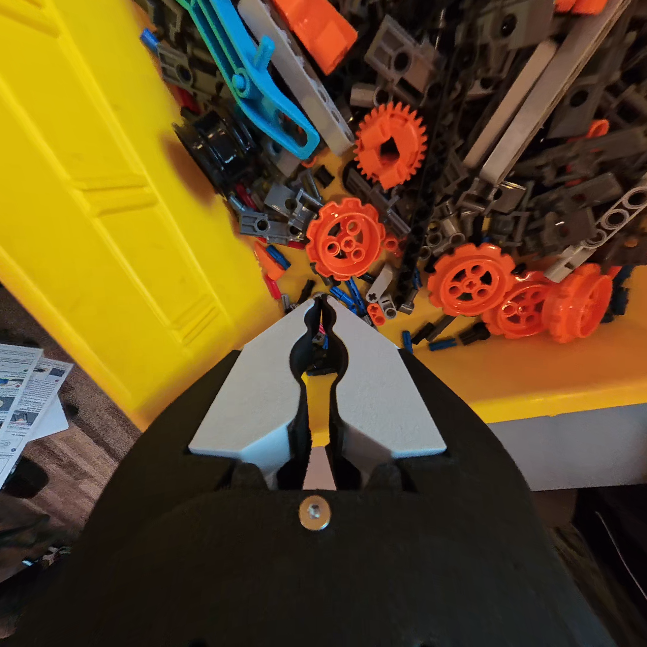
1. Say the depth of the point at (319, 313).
5.1 in.
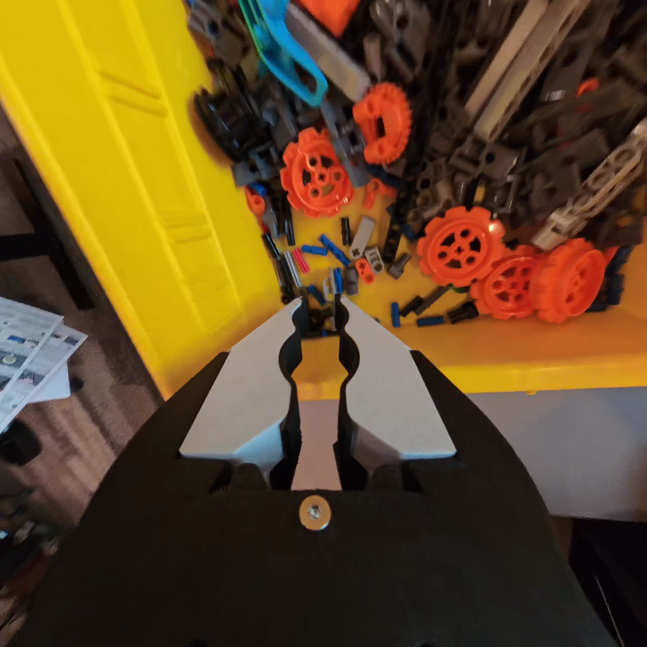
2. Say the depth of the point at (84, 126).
3.2 in.
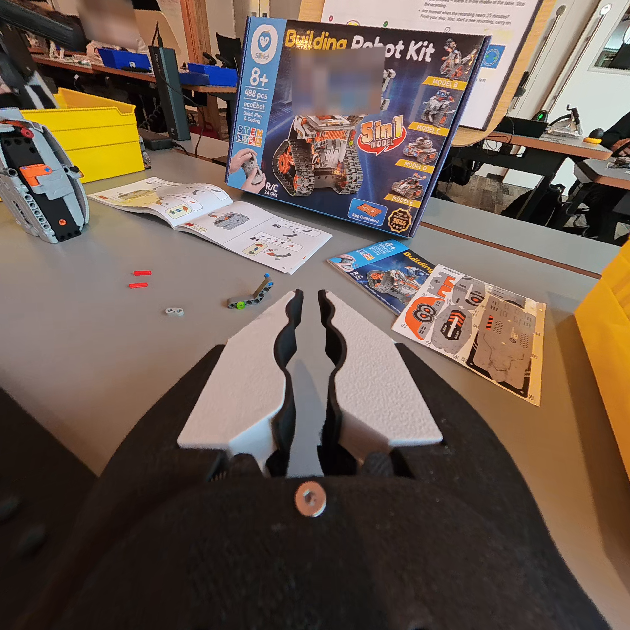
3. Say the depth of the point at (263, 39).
14.6 in.
